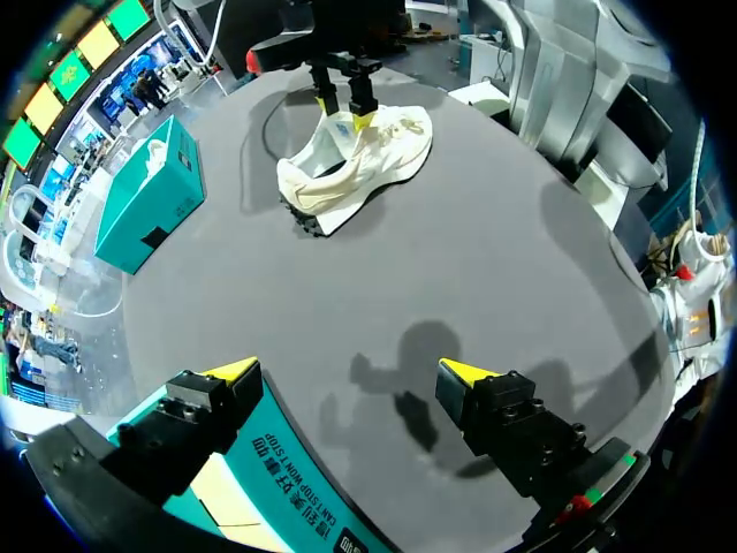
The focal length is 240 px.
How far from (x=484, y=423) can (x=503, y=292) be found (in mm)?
260

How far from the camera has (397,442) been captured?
0.24m

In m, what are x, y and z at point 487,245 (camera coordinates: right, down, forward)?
(0.174, -0.041, 0.301)

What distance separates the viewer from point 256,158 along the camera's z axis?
455mm

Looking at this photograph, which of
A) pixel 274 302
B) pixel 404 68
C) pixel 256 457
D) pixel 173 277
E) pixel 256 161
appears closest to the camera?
pixel 256 457

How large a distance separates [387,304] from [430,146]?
29.1 cm

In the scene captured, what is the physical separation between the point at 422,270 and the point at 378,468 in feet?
0.86

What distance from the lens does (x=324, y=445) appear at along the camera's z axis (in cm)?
25.1

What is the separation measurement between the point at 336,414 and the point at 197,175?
59.2cm

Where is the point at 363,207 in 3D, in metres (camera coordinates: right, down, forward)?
(0.004, -0.101, 0.356)

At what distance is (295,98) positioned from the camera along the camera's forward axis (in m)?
0.53

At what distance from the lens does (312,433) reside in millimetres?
258

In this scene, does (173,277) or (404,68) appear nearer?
(173,277)

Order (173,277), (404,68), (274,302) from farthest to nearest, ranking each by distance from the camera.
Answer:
(404,68) > (173,277) > (274,302)

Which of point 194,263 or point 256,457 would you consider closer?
point 256,457

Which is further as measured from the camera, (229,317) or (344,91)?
(344,91)

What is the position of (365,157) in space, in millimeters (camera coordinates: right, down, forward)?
(7, -155, 292)

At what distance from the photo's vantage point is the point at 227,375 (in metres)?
0.08

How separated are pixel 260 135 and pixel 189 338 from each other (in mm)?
479

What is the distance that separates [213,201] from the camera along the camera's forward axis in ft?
1.43

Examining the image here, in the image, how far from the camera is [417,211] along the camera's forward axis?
0.34 metres

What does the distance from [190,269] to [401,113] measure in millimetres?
461

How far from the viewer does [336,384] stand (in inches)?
10.90
